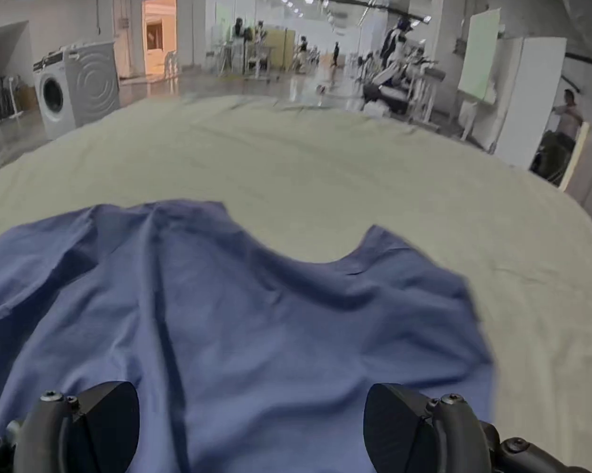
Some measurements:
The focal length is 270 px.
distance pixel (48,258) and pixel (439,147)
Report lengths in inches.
30.3 inches
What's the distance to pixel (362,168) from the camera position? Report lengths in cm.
39.7 centimetres
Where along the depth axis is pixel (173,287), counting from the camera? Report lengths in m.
0.186 metres
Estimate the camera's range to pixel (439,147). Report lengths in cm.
60.3 centimetres
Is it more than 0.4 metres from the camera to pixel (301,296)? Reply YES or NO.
NO
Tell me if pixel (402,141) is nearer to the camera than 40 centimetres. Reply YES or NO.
NO
